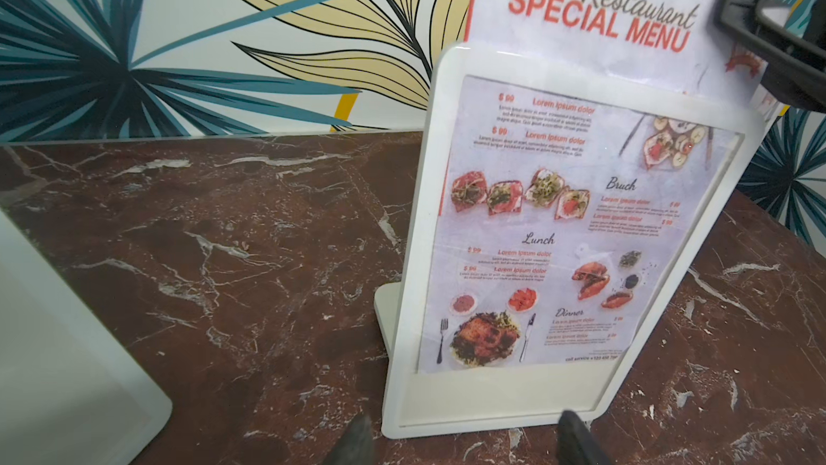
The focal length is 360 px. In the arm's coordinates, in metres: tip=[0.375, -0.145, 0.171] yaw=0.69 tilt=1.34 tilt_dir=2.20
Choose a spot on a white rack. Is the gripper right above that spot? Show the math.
White rack: at (501, 390)
Where the gripper would land: below the image
Offset right in the image: about 0.057 m
Offset up in the image: about 0.071 m
Image right, in the arm's axes = (cos(yaw), sin(yaw)) = (cos(0.69), sin(0.69)) = (0.771, 0.637)
Image up, in the arm's axes = (-sin(yaw), cos(yaw)) = (-0.637, 0.771)
Move = offset right * image right + offset up * image up = 0.057 * (0.771, 0.637) + 0.071 * (-0.637, 0.771) = (-0.001, 0.091) m
Target = tip + move = (0.375, -0.145) + (-0.001, 0.091) = (0.374, -0.054) m
Length of the move = sqrt((-0.001)^2 + 0.091^2) = 0.091 m
Lined up (within 0.02 m)? 0.091 >= 0.02, so no
